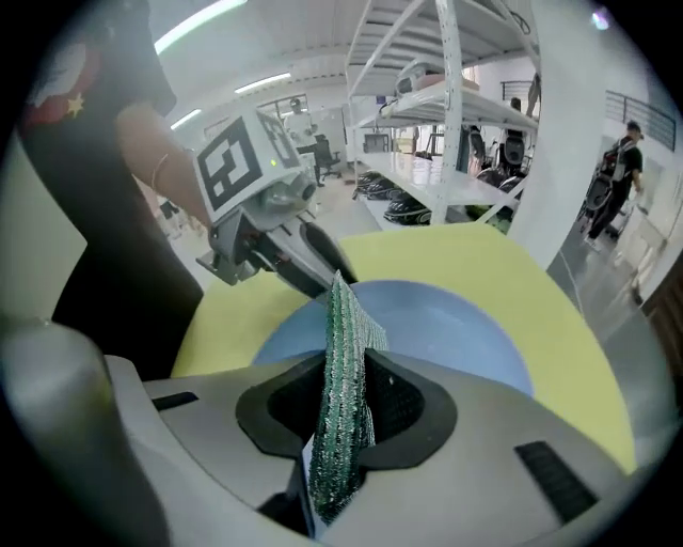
What margin of depth does point (x=291, y=350) have over the scrubber at (x=344, y=411)? A rough figure will do.
~85 millimeters.
What margin of depth does point (x=217, y=307) have over point (x=245, y=333)? A rough figure will do.
~33 millimeters.
What margin of depth does point (x=324, y=252) have over point (x=268, y=140)? A rough figure will do.
~104 millimeters.
What's the z-distance of point (x=334, y=373) from the camera? A rough figure will do.
~79 millimeters.
